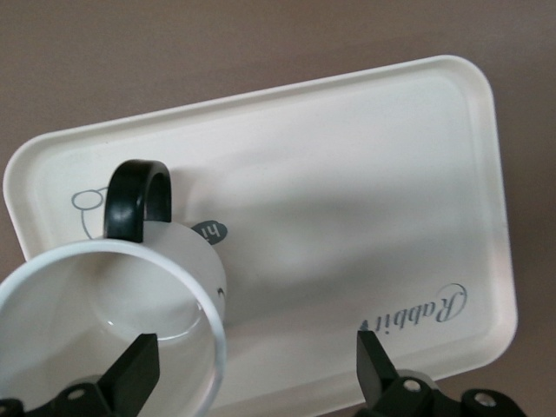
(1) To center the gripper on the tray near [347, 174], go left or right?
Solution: Pretty sure it's right.
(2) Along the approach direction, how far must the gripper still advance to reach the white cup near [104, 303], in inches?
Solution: Something like 2.0 inches.
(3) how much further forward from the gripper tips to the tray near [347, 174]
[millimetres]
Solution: It's 66 millimetres.
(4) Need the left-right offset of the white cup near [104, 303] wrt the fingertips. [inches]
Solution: 4.1 inches to the left, approximately.
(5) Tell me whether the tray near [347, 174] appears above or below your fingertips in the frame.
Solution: In the frame, the tray near [347, 174] is above the fingertips.
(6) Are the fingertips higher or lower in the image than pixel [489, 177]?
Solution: The fingertips are lower in the image.
